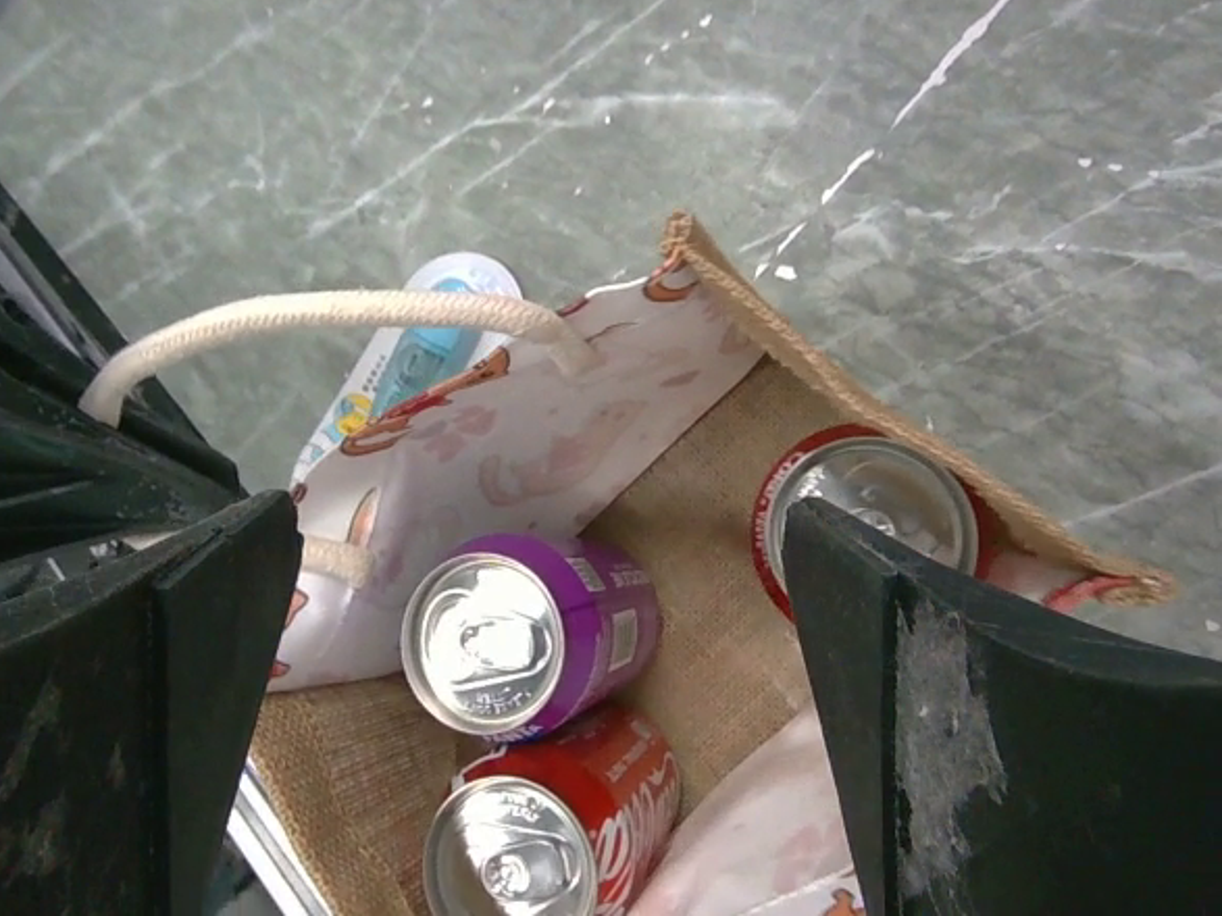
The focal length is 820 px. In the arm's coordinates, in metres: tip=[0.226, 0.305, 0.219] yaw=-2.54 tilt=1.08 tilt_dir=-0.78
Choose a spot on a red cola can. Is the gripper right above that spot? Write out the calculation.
Red cola can: pixel (552, 827)
Where the gripper would land: (723, 528)
Gap right in the picture ≈ -0.034 m
Gap up in the picture ≈ -0.088 m
Picture right, in the arm's axes = (cos(yaw), sin(yaw)) = (cos(-2.54), sin(-2.54)) = (-0.824, -0.566)
Picture up, in the arm's axes = (-sin(yaw), cos(yaw)) = (0.566, -0.824)
Move = gap right * picture right + gap up * picture up = -0.034 * (-0.824, -0.566) + (-0.088) * (0.566, -0.824) = (-0.022, 0.092) m
New position = tip + move = (0.226, 0.305) + (-0.022, 0.092) = (0.204, 0.397) m
Length of the move = sqrt((-0.022)^2 + 0.092^2) = 0.095 m
Lined up (within 0.02 m)? 0.095 >= 0.02, so no
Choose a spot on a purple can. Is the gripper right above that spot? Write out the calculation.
Purple can: pixel (525, 625)
Where the gripper would land: (723, 528)
Gap right in the picture ≈ -0.043 m
Gap up in the picture ≈ -0.031 m
Picture right, in the arm's axes = (cos(yaw), sin(yaw)) = (cos(-2.54), sin(-2.54)) = (-0.824, -0.566)
Picture up, in the arm's axes = (-sin(yaw), cos(yaw)) = (0.566, -0.824)
Move = gap right * picture right + gap up * picture up = -0.043 * (-0.824, -0.566) + (-0.031) * (0.566, -0.824) = (0.018, 0.050) m
New position = tip + move = (0.226, 0.305) + (0.018, 0.050) = (0.244, 0.355) m
Length of the move = sqrt(0.018^2 + 0.050^2) = 0.053 m
Lined up (within 0.02 m)? 0.053 >= 0.02, so no
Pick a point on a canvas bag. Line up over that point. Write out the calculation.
Canvas bag: pixel (354, 765)
Where the gripper would land: (723, 528)
Gap right in the picture ≈ -0.099 m
Gap up in the picture ≈ -0.075 m
Picture right, in the arm's axes = (cos(yaw), sin(yaw)) = (cos(-2.54), sin(-2.54)) = (-0.824, -0.566)
Picture up, in the arm's axes = (-sin(yaw), cos(yaw)) = (0.566, -0.824)
Move = gap right * picture right + gap up * picture up = -0.099 * (-0.824, -0.566) + (-0.075) * (0.566, -0.824) = (0.039, 0.118) m
New position = tip + move = (0.226, 0.305) + (0.039, 0.118) = (0.265, 0.423) m
Length of the move = sqrt(0.039^2 + 0.118^2) = 0.124 m
Lined up before moving (within 0.02 m)? 0.124 >= 0.02, so no
